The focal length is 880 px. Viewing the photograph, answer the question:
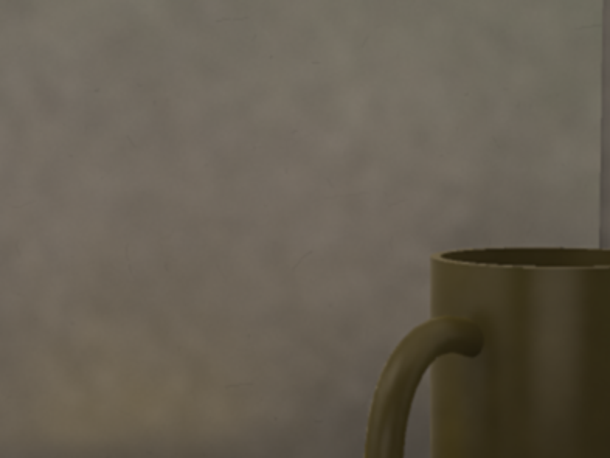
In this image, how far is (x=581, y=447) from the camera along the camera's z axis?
223 mm

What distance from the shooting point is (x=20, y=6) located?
321 millimetres

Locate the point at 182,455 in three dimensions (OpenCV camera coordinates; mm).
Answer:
(-45, 84, 331)

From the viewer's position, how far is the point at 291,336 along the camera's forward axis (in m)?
0.329

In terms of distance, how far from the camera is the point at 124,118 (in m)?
0.323

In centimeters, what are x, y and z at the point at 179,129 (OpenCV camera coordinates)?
(-4.5, -3.6, 32.4)

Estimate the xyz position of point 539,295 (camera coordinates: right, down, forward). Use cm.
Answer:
(6.1, 1.7, 22.2)

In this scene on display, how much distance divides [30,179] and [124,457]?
10.6 centimetres

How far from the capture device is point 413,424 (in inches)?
13.06

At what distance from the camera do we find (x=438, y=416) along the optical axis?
0.819 ft

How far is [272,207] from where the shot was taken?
1.070 feet

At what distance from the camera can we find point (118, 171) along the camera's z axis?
32.4 centimetres

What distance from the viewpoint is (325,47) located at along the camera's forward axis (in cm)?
32.3
